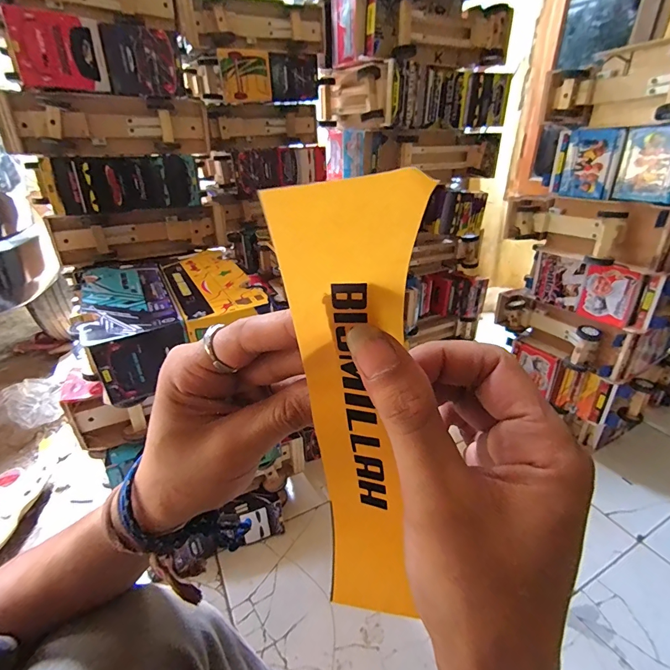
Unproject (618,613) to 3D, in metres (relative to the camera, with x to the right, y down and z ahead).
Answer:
(0.507, 0.497, 0.672)

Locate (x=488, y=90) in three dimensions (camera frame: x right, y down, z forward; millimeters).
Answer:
(420, -670, 1030)

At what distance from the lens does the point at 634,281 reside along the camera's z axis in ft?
2.489

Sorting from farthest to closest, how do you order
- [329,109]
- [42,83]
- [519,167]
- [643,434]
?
[519,167], [329,109], [643,434], [42,83]

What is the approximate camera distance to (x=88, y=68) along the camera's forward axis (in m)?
0.658

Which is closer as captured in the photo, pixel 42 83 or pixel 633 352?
pixel 42 83

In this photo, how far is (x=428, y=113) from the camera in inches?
41.90

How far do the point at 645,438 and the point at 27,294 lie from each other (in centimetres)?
186.3

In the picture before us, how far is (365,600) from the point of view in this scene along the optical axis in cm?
16.7

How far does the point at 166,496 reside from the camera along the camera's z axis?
181mm

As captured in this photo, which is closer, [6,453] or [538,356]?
[538,356]

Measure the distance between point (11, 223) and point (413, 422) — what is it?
1.466 metres

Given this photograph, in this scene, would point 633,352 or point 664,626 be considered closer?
point 664,626

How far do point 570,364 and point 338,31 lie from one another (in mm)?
1038

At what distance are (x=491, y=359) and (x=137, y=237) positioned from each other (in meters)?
0.905

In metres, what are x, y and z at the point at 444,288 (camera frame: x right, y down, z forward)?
(0.386, -0.165, 1.330)

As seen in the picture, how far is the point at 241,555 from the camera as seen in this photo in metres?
0.773

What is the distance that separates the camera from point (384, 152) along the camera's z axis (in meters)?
1.109

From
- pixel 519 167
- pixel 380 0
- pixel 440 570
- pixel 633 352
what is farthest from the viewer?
pixel 519 167

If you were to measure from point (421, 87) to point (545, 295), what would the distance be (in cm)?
60.7

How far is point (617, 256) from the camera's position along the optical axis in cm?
77.8

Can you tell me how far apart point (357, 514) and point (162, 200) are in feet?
2.808

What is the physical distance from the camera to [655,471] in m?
0.939
